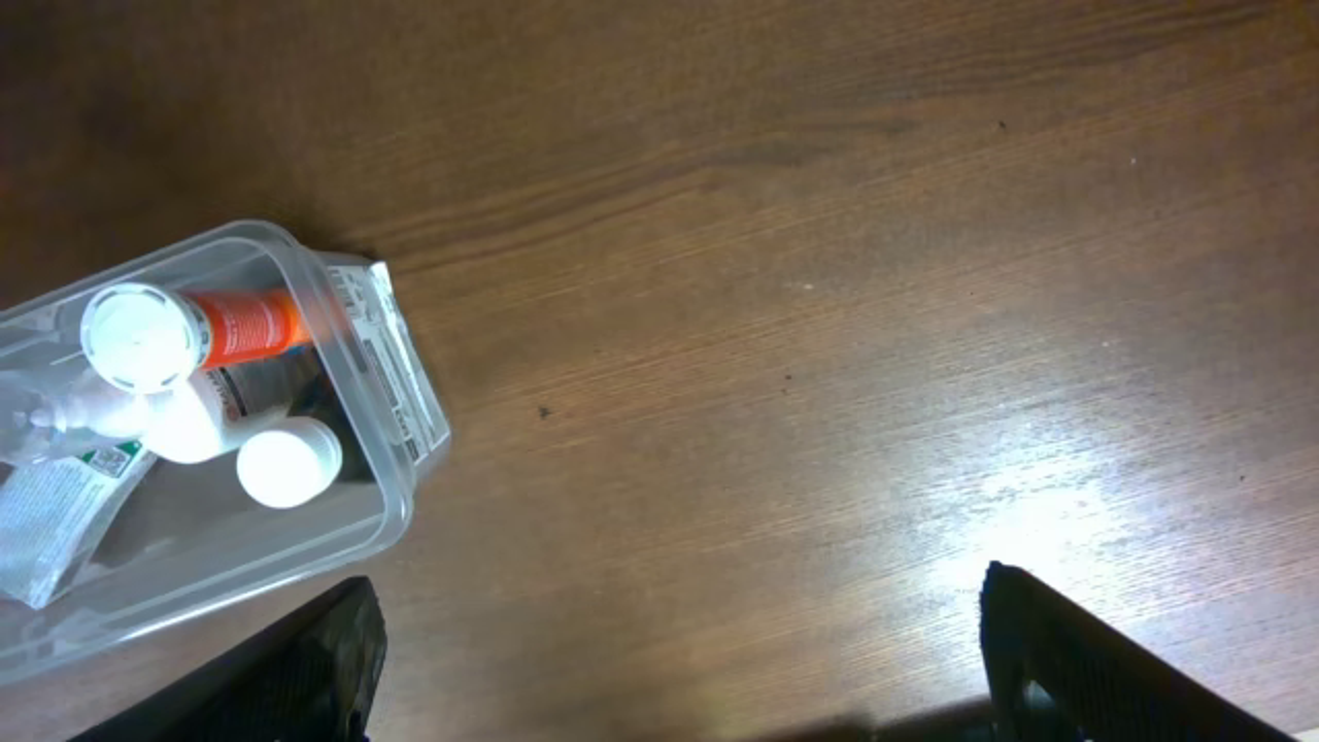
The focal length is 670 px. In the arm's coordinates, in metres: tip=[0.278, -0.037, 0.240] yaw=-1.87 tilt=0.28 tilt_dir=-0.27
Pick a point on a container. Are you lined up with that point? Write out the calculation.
Container: at (198, 549)
Where the gripper would land: (660, 363)
Gap right in the image ~ -0.255 m
Gap up in the image ~ -0.105 m
Image right, in the arm's axes = (cos(yaw), sin(yaw)) = (cos(-1.87), sin(-1.87)) = (-0.295, -0.956)
Image up, in the arm's axes = (-sin(yaw), cos(yaw)) = (0.956, -0.295)
Move = gap right * image right + gap up * image up = -0.255 * (-0.295, -0.956) + (-0.105) * (0.956, -0.295) = (-0.025, 0.275) m
Target = tip + move = (0.278, -0.037) + (-0.025, 0.275) = (0.253, 0.238) m
Distance to move = sqrt((-0.025)**2 + 0.275**2) = 0.276 m
Lined up (within 0.02 m)? 0.276 >= 0.02, so no
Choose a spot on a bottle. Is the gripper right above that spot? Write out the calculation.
Bottle: at (157, 332)
Where the gripper would land: (660, 363)
Gap right in the image ~ -0.153 m
Gap up in the image ~ 0.029 m
Image right, in the arm's axes = (cos(yaw), sin(yaw)) = (cos(-1.87), sin(-1.87)) = (-0.295, -0.956)
Image up, in the arm's axes = (-sin(yaw), cos(yaw)) = (0.956, -0.295)
Move = gap right * image right + gap up * image up = -0.153 * (-0.295, -0.956) + 0.029 * (0.956, -0.295) = (0.073, 0.138) m
Target = tip + move = (0.278, -0.037) + (0.073, 0.138) = (0.351, 0.101) m
Distance to move = sqrt(0.073**2 + 0.138**2) = 0.156 m
Lined up (within 0.02 m)? 0.156 >= 0.02, so no
